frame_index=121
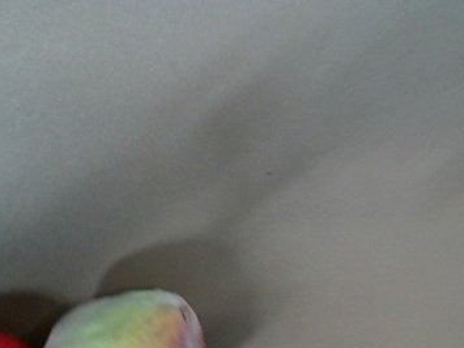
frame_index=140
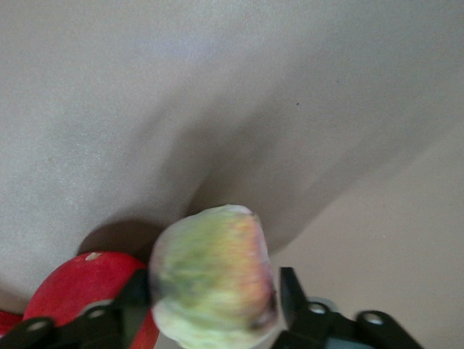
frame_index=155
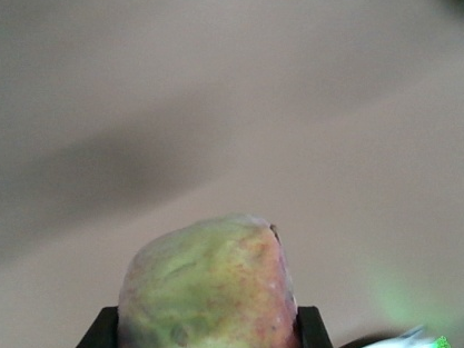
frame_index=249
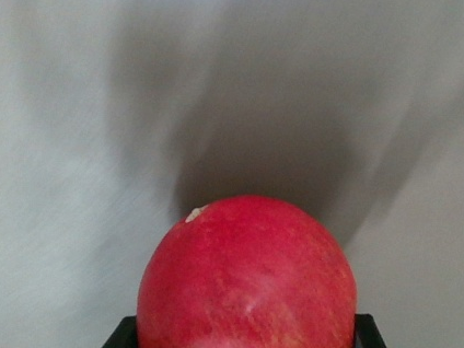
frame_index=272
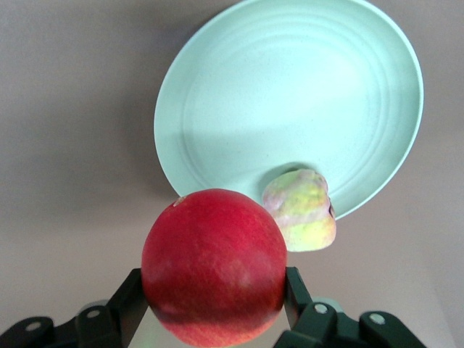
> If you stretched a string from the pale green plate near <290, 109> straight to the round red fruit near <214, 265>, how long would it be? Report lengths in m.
approx. 0.175m
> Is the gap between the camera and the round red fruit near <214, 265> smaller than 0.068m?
no
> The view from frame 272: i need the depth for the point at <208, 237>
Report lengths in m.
approx. 0.114m
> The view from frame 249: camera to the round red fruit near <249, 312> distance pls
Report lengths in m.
approx. 0.109m
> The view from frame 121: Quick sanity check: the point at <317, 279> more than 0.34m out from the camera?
no
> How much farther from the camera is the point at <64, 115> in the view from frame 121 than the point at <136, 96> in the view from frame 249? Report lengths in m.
0.061m
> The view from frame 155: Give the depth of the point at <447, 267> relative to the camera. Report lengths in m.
approx. 0.473m
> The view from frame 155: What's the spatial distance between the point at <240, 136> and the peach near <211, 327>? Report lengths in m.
approx. 0.179m
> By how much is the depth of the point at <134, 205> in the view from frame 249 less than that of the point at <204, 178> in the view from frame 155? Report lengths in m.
0.137m
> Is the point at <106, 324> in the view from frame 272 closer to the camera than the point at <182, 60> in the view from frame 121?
yes
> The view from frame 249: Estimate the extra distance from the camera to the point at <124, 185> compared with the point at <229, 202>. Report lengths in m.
approx. 0.037m
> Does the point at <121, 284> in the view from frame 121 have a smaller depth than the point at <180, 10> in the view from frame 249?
no
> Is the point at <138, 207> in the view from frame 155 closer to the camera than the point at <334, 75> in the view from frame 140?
no
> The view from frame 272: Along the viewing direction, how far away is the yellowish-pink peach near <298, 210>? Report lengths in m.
approx. 0.238m
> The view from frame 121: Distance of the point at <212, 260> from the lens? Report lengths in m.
approx. 0.242m
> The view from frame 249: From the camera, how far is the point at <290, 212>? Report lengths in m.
approx. 0.130m
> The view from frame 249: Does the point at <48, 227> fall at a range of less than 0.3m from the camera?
yes
